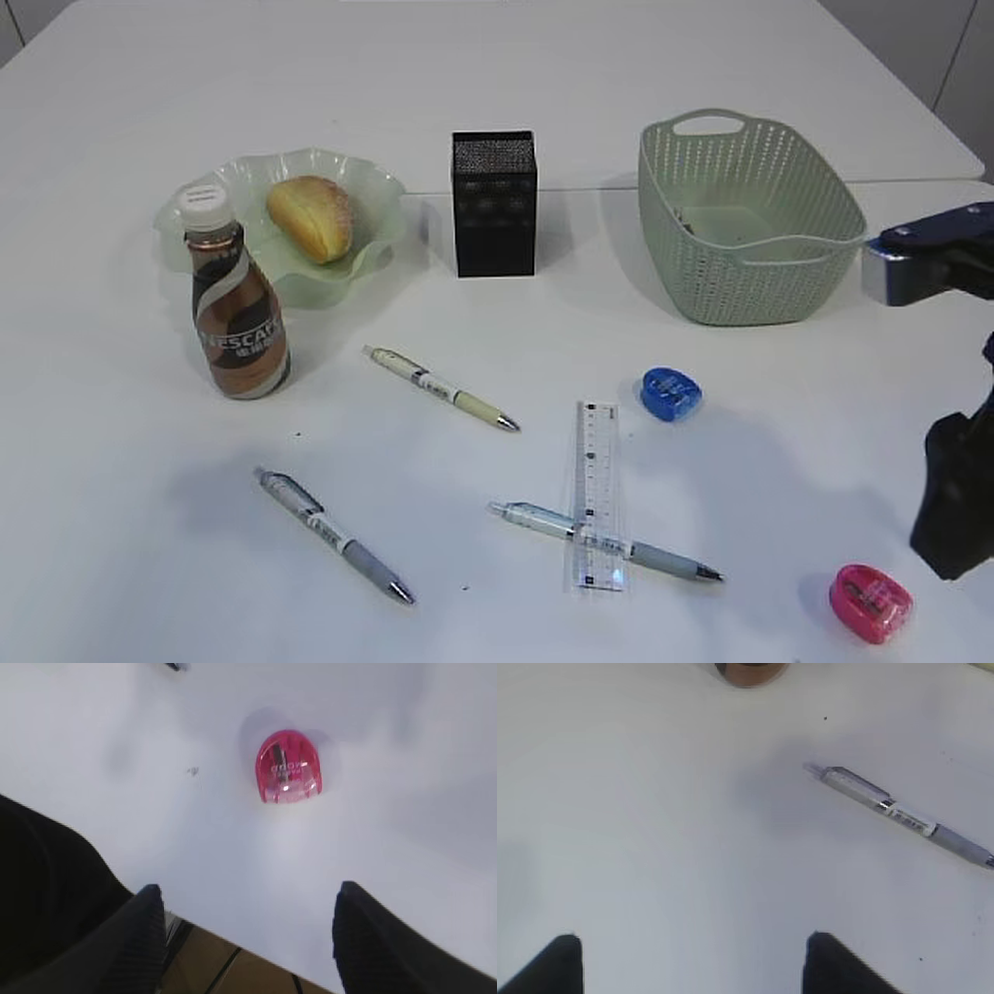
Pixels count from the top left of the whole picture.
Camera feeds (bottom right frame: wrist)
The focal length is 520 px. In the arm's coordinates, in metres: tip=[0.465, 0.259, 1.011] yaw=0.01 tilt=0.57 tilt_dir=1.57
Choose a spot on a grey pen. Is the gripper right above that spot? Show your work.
Grey pen: pixel (905, 818)
Spot straight below the gripper: (686, 951)
Error right in the picture ≈ 0.151 m
Error up in the picture ≈ 0.091 m
Picture right, in the arm's axes = (cos(yaw), sin(yaw)) = (cos(0.01), sin(0.01)) = (1.000, 0.010)
Picture up, in the arm's axes = (-sin(yaw), cos(yaw)) = (-0.010, 1.000)
Move = error right × picture right + error up × picture up = 0.151 × (1.000, 0.010) + 0.091 × (-0.010, 1.000) = (0.150, 0.093) m
New position = tip + move = (0.465, 0.259) + (0.150, 0.093) = (0.615, 0.352) m
Length of the move = √(0.150² + 0.093²) = 0.176 m
Lined up (within 0.02 m)? 0.176 ≥ 0.02, so no
